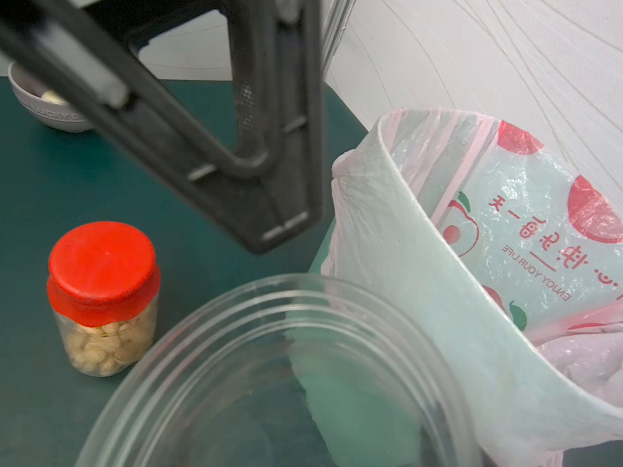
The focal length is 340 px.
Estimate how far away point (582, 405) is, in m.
0.141
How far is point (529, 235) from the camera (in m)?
0.305
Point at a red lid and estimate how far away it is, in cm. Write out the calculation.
Pixel: (105, 271)
Edges: (89, 223), (112, 321)
Apparent size = √((112 − 89)² + (321 − 223)²) = 101 px
Actual size ≈ 7.2 cm
Distance from the camera = focal length × actual size / apparent size = 340 × 7.2 / 101 = 24.2 cm
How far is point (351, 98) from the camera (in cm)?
78.9
